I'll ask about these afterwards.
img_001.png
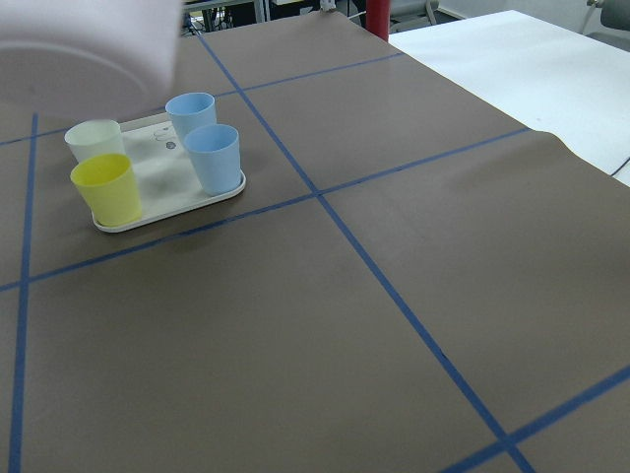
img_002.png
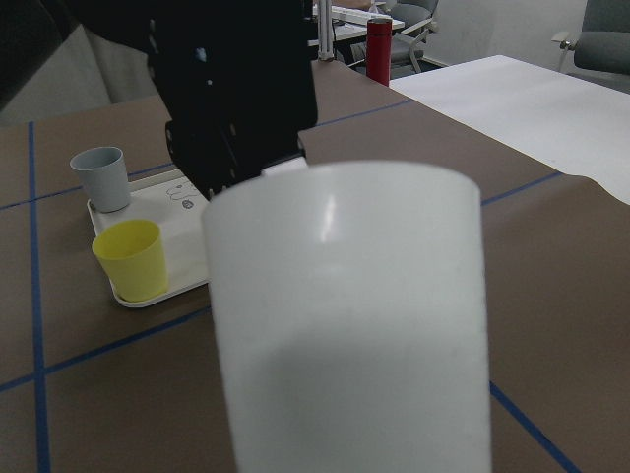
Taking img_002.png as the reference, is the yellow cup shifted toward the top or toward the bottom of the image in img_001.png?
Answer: Toward the top
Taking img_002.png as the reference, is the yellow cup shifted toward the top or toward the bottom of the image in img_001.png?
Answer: Toward the top
